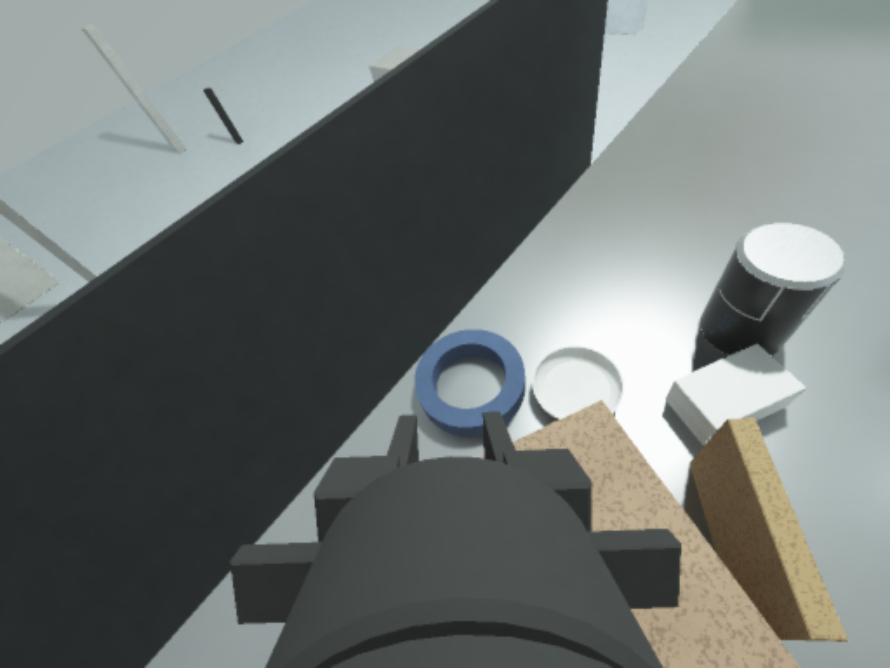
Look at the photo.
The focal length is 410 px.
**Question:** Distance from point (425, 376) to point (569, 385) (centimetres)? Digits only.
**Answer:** 14.7

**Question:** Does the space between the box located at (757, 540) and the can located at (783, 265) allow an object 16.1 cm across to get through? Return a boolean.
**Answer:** false

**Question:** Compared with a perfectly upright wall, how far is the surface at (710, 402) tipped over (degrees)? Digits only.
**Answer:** 89

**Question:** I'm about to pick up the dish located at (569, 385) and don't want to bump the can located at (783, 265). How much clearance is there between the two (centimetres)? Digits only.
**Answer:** 9.8

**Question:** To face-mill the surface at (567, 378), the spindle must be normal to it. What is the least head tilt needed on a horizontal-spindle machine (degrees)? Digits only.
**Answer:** 90

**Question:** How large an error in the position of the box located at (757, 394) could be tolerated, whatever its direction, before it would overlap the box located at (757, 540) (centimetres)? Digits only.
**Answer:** 1.5

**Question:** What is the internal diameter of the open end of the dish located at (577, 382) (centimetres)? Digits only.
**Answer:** 8.2

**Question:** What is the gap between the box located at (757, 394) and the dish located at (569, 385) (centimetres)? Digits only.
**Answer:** 3.8

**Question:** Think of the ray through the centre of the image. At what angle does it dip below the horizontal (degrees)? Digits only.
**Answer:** 53

